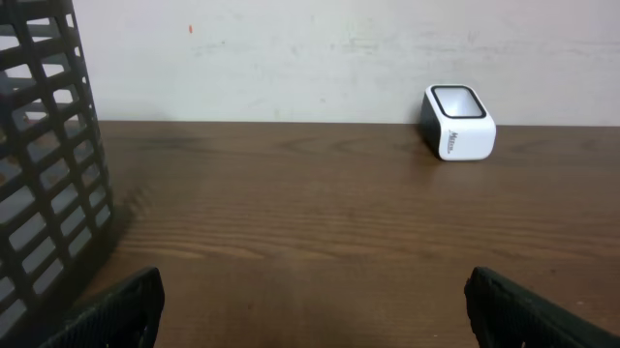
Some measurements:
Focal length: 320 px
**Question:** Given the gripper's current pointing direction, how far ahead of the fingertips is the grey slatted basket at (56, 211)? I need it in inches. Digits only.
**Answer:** 5.0

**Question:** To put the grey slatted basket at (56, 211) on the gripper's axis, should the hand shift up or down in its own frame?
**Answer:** down

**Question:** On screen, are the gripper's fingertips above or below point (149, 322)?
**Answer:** above

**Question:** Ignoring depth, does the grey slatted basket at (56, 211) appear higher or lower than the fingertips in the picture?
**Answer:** higher

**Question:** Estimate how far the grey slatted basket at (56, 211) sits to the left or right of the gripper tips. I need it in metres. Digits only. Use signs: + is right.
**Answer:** -0.192

